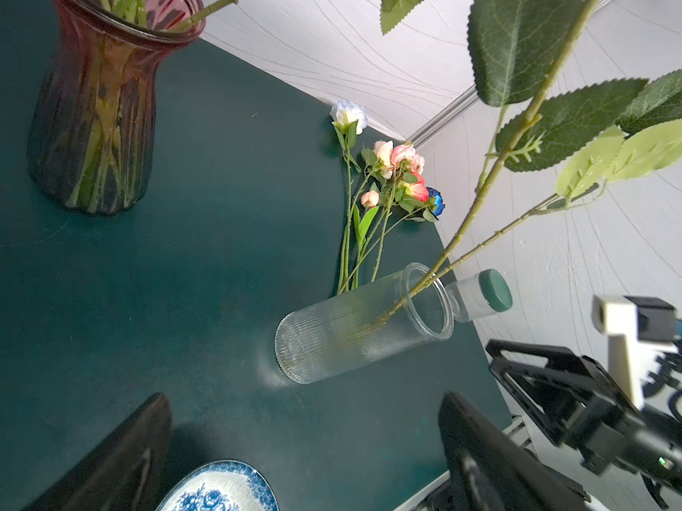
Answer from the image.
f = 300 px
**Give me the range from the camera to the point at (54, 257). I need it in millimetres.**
247 millimetres, roughly.

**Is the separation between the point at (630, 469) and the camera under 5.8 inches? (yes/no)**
No.

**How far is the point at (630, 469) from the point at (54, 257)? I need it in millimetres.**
About 543 millimetres, straight-line.

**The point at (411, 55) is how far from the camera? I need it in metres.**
It's about 0.668 metres away.

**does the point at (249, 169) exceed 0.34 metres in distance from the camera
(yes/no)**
Yes.

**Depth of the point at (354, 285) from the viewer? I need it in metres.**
It's 0.520 metres away.

